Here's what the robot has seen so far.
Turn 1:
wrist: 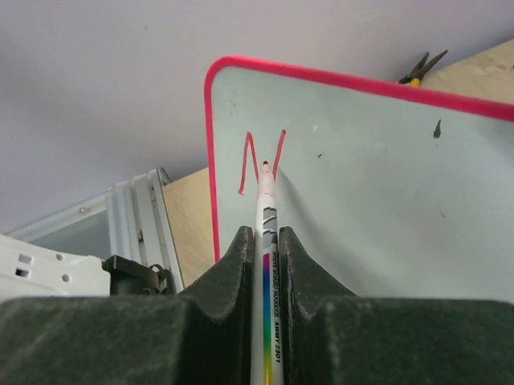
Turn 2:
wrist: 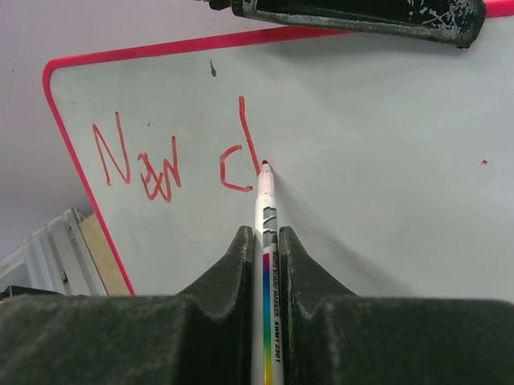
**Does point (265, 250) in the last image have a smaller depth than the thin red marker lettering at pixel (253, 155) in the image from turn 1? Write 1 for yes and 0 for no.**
1

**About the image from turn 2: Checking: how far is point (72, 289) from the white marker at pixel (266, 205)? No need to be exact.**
443 millimetres

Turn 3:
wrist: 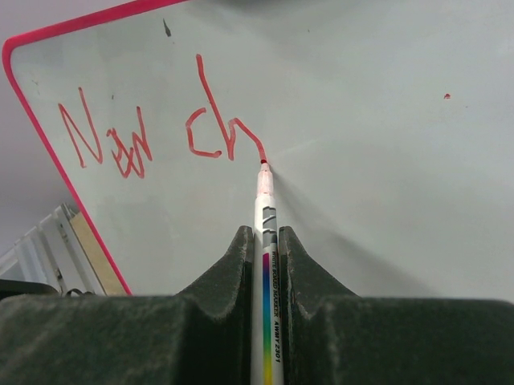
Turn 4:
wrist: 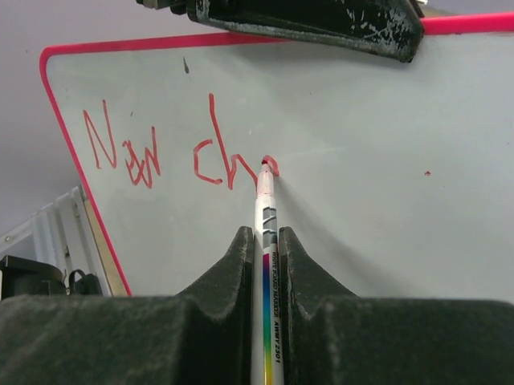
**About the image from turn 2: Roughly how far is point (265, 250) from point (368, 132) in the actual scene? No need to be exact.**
73 millimetres

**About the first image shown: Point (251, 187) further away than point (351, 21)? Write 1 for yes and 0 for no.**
0

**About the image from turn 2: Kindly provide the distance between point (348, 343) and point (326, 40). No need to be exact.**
140 millimetres

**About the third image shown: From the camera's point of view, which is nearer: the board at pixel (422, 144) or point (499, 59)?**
Point (499, 59)

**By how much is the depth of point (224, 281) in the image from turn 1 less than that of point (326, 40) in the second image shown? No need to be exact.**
51 millimetres

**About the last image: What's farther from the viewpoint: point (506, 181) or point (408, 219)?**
Point (408, 219)

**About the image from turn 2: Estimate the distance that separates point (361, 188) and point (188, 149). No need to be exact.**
105 millimetres

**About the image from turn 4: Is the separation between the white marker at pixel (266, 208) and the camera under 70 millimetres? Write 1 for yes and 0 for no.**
0

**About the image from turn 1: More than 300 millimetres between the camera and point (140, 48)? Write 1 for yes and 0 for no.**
1

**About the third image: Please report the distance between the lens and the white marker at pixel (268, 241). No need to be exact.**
137 millimetres

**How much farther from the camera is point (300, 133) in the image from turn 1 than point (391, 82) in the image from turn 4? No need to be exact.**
55 millimetres

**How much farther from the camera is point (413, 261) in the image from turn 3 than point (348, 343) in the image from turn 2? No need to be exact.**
148 millimetres

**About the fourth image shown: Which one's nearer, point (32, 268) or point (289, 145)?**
Point (289, 145)

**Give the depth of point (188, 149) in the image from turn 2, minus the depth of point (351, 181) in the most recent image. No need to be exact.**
44 millimetres

